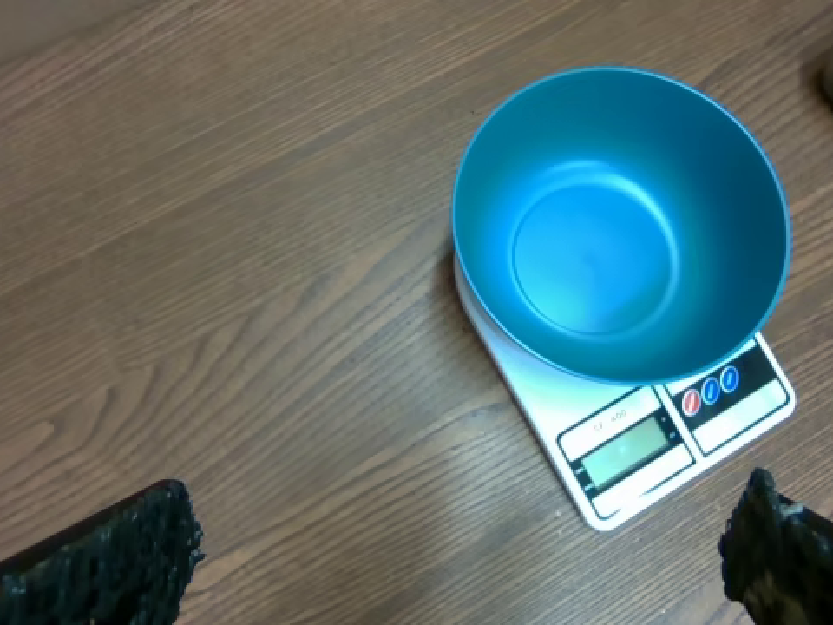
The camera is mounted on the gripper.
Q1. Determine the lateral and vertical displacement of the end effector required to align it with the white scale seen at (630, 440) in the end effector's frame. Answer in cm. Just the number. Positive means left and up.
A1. (-9.3, -14.0)

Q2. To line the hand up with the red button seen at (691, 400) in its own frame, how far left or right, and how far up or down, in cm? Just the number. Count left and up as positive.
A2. (-13.2, -12.3)

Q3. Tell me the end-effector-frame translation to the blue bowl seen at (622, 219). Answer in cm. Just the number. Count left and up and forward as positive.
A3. (-9.1, -2.7, 26.2)

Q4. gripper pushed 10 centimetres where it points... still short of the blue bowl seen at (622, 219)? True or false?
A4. true

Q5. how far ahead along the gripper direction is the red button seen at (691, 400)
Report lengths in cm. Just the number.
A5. 21.0

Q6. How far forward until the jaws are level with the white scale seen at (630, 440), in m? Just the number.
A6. 0.193

